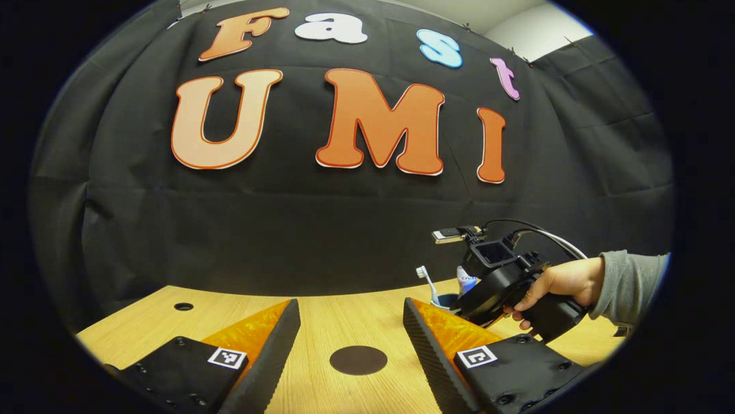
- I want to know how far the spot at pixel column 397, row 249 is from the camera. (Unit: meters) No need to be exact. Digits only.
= 0.64
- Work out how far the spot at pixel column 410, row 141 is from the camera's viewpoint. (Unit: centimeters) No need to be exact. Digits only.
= 60
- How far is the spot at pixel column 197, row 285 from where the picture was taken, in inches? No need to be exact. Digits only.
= 18
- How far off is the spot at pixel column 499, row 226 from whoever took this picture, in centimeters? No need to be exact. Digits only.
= 79
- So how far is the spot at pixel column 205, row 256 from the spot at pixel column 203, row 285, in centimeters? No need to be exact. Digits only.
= 12
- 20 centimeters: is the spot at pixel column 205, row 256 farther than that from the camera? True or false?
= true
